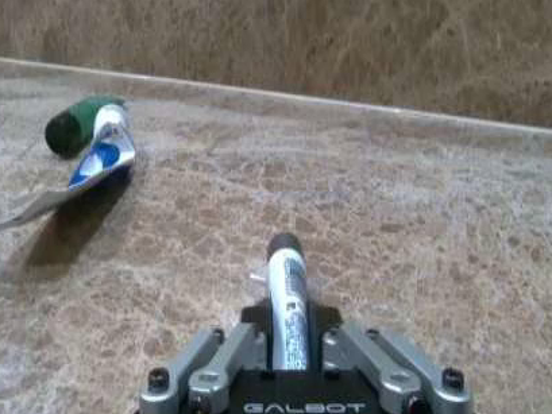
<question>If you measured straight from the surface at (516, 267) to the surface at (518, 380) with a ruler, what would you get? Tell me briefly.</question>
<answer>The surface at (516, 267) and the surface at (518, 380) sit about 2.8 in from each other.</answer>
<question>Answer this for the image: the surface at (249, 113) closer to the camera than the surface at (89, 20)?</question>
<answer>Yes.</answer>
<question>what depth is the surface at (516, 267) at
Tell me briefly.</question>
<answer>The z-distance from the camera to the surface at (516, 267) is 10.2 in.</answer>
<question>Looking at this photo, what's the depth of the surface at (548, 248)? Tell me briefly.</question>
<answer>In this image, the depth of the surface at (548, 248) is roughly 10.7 in.</answer>
<question>Give me the range from the camera to the surface at (544, 275). Tell me briefly.</question>
<answer>The surface at (544, 275) sits 10.0 in from the camera.</answer>
<question>Would you say the surface at (344, 132) sits under 32 in away from the camera?</question>
<answer>Yes.</answer>
<question>Tell me if the surface at (518, 380) is beyond 18 in from the camera.</question>
<answer>No.</answer>
